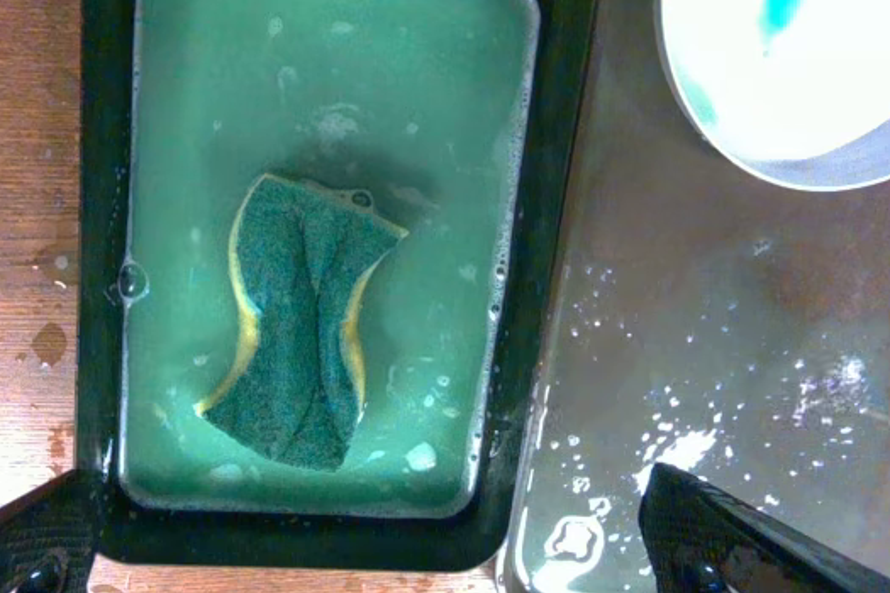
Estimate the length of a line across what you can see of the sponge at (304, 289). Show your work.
Real size ~ 11.7 cm
Endpoints: (264, 454), (329, 189)
Apparent size = sqrt((329 - 264)**2 + (454 - 189)**2) = 273 px
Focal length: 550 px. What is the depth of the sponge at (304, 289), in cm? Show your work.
Depth = focal length * real size / apparent size = 550 * 11.7 / 273 = 23.6 cm
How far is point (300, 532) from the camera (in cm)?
26.7
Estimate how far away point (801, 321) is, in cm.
28.9
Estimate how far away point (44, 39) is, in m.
0.233
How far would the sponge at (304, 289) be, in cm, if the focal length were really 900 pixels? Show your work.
Depth = focal length * real size / apparent size = 900 * 11.7 / 273 = 38.6 cm
